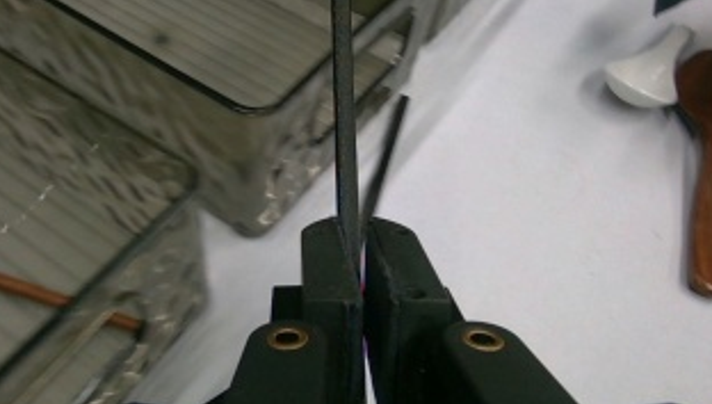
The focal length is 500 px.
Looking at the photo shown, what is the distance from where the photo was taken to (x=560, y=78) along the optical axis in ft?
1.068

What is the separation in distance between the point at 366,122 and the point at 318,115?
70 millimetres

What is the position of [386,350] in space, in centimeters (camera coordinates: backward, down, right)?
(-7.7, 2.3, 0.5)

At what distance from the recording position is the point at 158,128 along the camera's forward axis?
19.4 centimetres

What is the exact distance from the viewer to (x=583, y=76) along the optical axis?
331 mm

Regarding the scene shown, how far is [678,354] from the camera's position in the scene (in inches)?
8.80

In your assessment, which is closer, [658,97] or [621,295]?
[621,295]

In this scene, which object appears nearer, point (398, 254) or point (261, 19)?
point (398, 254)

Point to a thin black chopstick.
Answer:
(343, 92)

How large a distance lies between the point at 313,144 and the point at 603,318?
14.9 centimetres

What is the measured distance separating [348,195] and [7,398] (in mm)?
90

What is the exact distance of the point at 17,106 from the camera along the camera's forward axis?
0.181 m

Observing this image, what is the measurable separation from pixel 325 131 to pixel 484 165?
98 millimetres

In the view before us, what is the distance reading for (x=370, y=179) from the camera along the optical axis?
0.249 meters

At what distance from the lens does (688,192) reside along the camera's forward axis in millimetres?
284

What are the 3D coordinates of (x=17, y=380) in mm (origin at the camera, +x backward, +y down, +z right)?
(-103, 40, -77)

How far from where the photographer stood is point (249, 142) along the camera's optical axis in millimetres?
167

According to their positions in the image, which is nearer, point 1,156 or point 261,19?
point 1,156
